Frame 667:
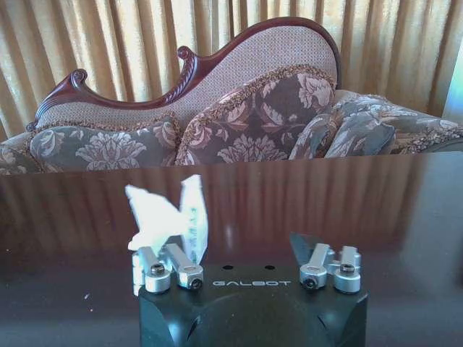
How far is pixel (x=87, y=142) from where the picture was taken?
Maybe 1.31 m.

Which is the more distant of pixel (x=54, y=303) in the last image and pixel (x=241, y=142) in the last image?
Pixel (x=241, y=142) in the last image lies farther out.

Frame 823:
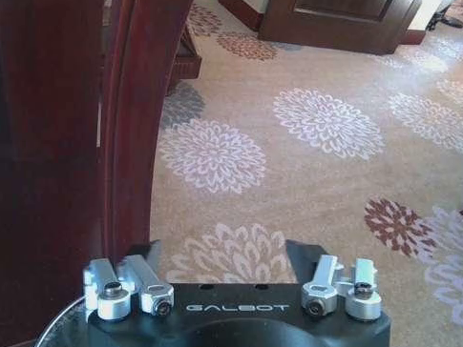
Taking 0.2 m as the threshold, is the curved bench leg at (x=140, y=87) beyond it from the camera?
yep

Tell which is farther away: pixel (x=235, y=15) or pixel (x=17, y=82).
That would be pixel (x=235, y=15).

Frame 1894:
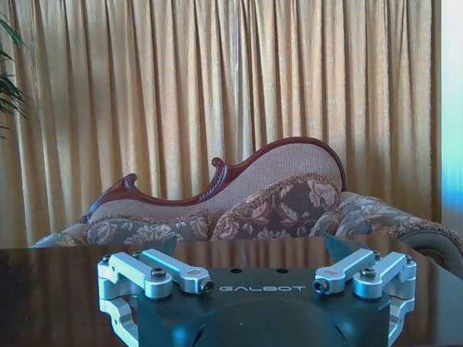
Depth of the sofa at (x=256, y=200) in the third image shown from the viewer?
1.77 m, roughly.

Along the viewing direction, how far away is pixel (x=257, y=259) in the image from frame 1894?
Maybe 0.69 m.

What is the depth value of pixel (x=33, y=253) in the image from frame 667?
Close to 0.24 m.

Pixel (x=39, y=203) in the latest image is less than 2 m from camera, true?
nope

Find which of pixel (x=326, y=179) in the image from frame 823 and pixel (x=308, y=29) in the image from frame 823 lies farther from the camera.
Pixel (x=308, y=29) in the image from frame 823, it's more distant.

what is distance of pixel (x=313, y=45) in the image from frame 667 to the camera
The camera is 1.39 m from pixel (x=313, y=45) in the image from frame 667.

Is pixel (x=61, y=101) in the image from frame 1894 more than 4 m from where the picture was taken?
nope

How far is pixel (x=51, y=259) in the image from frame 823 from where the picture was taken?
Maybe 0.66 m.

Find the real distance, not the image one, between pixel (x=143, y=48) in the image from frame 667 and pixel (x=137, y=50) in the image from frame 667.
Looks like 0.04 m.

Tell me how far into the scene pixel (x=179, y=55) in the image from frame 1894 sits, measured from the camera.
2.47 m or so.

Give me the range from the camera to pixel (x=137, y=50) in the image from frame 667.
The depth is 1.89 m.

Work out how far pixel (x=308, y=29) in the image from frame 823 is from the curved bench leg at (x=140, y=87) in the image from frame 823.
About 1.74 m, straight-line.

